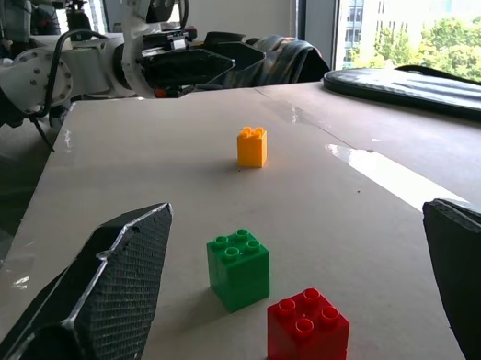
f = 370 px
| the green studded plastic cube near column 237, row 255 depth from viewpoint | 221 millimetres |
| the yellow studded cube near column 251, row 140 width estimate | 33 millimetres |
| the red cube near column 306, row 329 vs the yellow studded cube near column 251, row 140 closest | the red cube |
